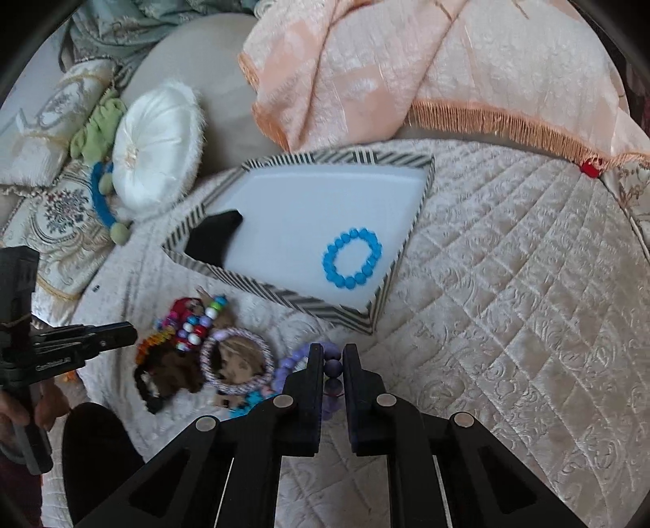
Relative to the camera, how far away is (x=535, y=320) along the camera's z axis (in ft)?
0.478

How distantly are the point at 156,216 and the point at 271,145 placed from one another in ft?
1.126

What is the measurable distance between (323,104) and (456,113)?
0.241m

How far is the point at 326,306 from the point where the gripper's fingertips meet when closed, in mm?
49

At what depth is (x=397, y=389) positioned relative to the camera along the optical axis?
15.3 centimetres

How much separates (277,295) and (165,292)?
21.1cm

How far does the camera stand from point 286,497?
0.402ft

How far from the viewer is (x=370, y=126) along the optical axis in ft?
1.212

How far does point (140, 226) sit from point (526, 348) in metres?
0.804

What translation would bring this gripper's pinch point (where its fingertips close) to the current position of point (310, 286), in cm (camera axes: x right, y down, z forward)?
(-1.6, -3.8, 9.9)

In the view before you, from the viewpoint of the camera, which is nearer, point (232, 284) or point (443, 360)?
point (443, 360)

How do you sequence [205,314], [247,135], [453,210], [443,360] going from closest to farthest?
[443,360], [205,314], [453,210], [247,135]

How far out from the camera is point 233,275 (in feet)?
0.724

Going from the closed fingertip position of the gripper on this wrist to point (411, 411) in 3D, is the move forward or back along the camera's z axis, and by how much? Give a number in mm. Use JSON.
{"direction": "back", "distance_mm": 64}

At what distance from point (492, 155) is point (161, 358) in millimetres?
514

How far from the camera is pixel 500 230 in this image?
0.208 metres

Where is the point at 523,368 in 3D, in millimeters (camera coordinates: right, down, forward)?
(138, 57, 130)

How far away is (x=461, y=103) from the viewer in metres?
0.277

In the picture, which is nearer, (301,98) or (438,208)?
(438,208)

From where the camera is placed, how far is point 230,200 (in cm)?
39.7

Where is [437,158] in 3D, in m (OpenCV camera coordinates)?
(0.167, -0.197, 0.317)

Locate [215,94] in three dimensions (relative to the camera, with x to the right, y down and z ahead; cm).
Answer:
(-26.6, -46.3, 42.2)

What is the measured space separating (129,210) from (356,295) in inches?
27.45

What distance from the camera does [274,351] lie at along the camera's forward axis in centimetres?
19.9

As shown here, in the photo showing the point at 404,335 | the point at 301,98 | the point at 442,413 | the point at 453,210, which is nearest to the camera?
the point at 442,413

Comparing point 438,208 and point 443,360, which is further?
point 438,208

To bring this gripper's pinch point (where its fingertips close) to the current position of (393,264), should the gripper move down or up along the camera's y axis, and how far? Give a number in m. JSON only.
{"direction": "up", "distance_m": 0.053}
